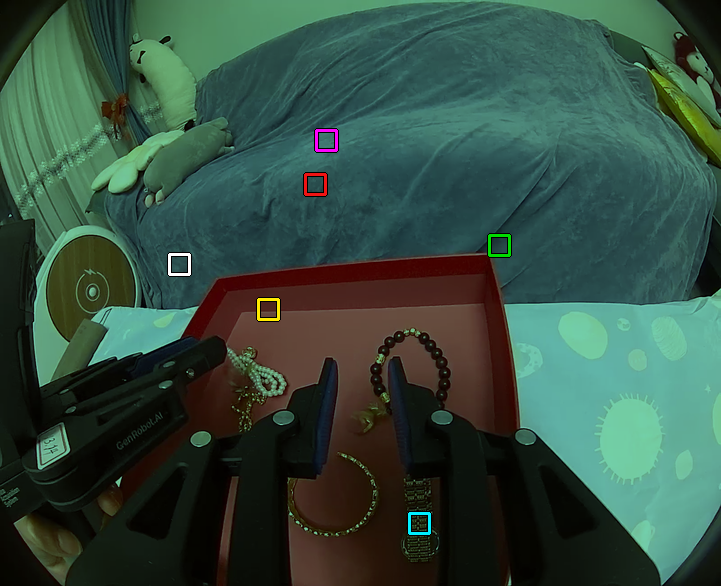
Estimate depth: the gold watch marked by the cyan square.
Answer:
0.107 m
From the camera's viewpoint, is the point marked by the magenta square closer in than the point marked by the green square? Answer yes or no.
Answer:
no
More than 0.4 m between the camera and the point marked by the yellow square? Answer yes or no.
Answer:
no
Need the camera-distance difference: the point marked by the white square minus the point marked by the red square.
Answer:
0.256 m
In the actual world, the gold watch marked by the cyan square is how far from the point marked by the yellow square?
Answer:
0.219 m
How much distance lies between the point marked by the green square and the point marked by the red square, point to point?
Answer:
0.435 m
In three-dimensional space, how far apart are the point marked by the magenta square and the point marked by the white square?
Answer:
0.676 m
